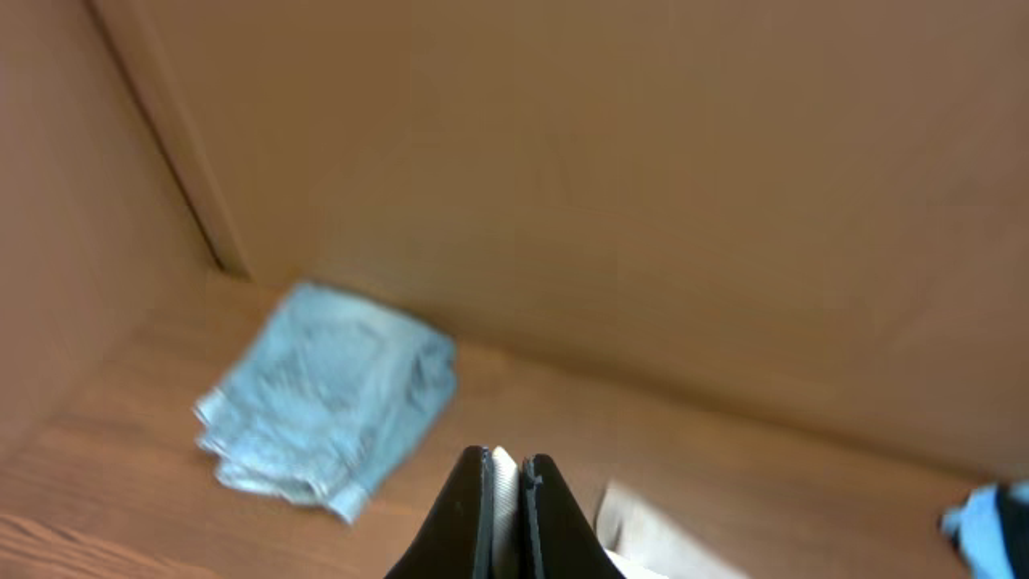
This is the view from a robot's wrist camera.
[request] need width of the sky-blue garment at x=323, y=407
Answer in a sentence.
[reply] The true width of the sky-blue garment at x=323, y=407 is 27.8 cm.
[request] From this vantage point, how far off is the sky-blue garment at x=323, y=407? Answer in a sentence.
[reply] The distance between the lens and the sky-blue garment at x=323, y=407 is 63.3 cm.
